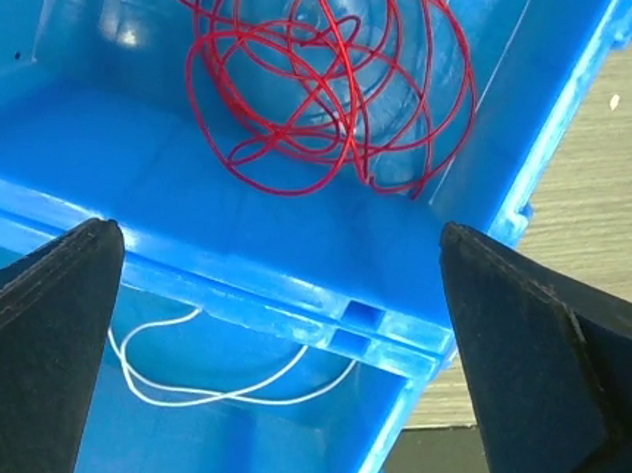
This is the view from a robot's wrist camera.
> How far is the blue plastic bin at pixel column 222, row 454 from the end of the gripper fingers?
(1) 20 centimetres (2) 29 centimetres
(1) 20 centimetres
